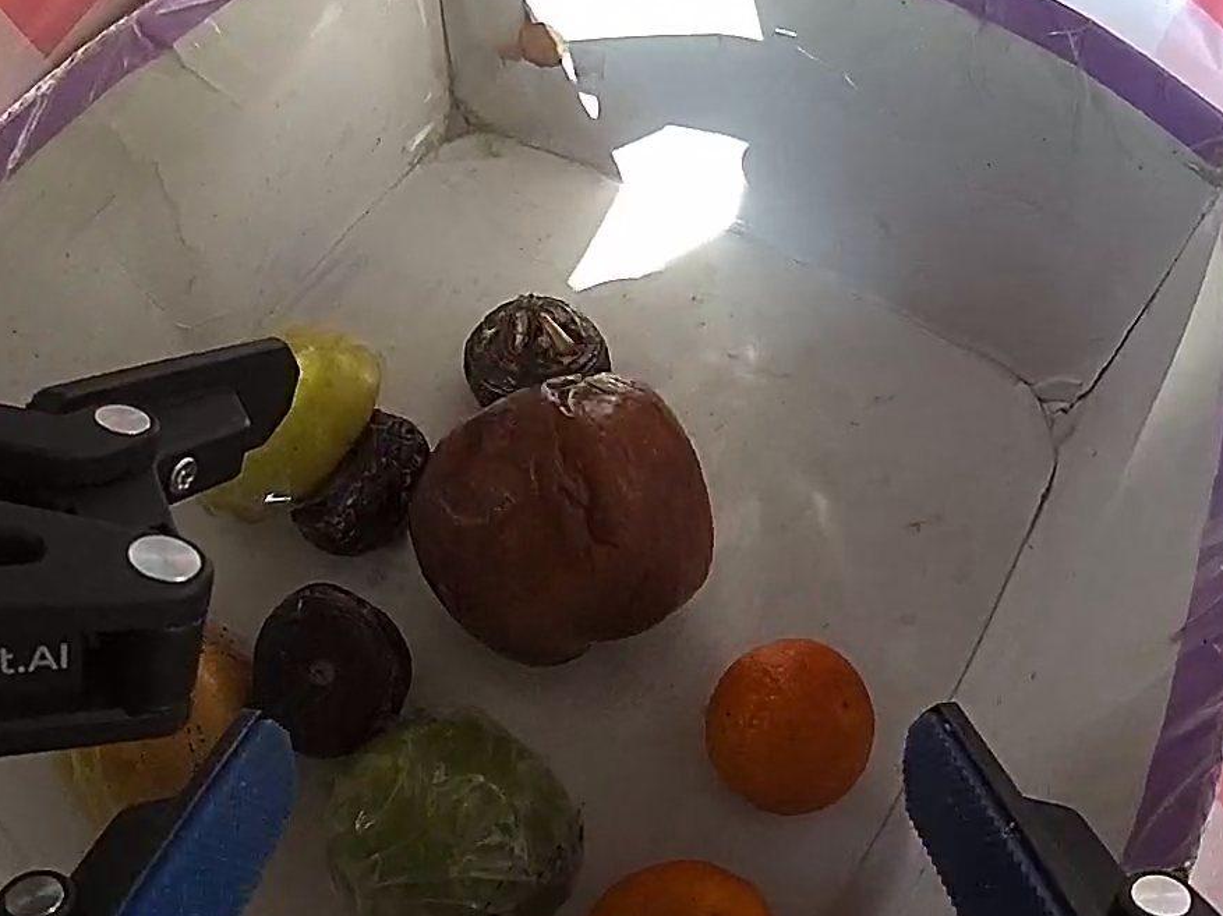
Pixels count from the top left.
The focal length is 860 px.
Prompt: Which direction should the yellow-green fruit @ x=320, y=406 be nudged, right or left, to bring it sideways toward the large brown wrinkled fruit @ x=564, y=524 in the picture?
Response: Right

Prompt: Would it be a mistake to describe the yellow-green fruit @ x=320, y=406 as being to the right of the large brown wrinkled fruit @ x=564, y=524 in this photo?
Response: Yes

